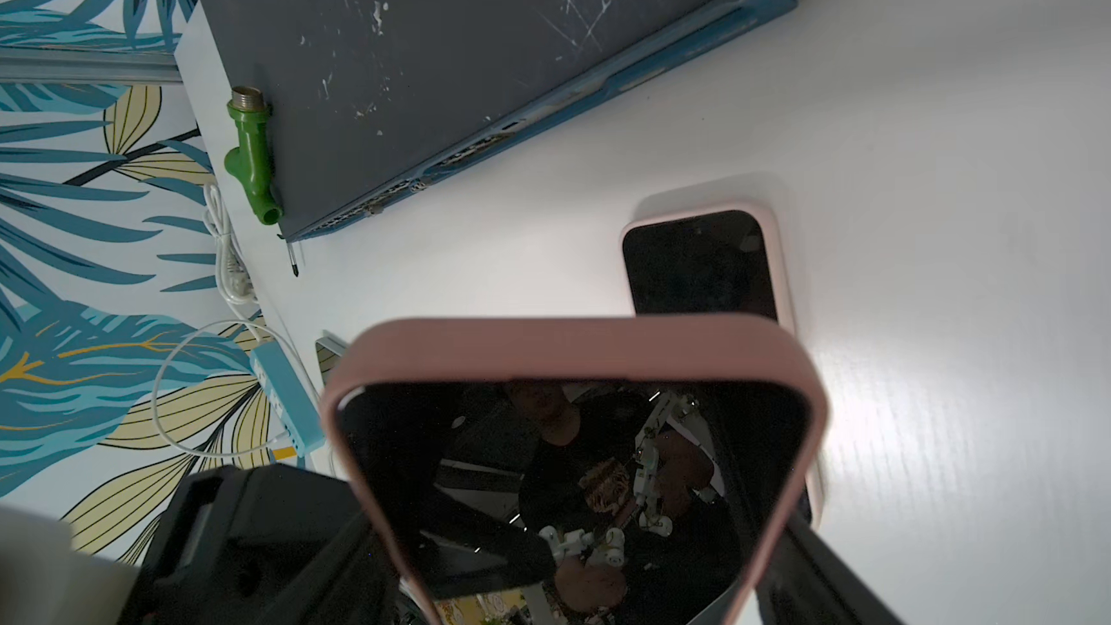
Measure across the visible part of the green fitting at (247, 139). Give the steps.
Physical size ≈ 10.3 cm
Edge pixels: (241, 86), (256, 217)
Size in the image = √((256 − 241)² + (217 − 86)²) = 132 px
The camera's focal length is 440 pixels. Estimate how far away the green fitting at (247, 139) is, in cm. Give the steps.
Distance from the camera = focal length × physical size / size in the image = 440 × 10.3 / 132 = 34.3 cm
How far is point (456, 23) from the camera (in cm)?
20.8
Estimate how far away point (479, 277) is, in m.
0.32
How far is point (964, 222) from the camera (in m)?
0.15
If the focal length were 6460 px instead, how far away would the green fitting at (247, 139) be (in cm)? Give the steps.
Distance from the camera = focal length × physical size / size in the image = 6460 × 10.3 / 132 = 504.1 cm
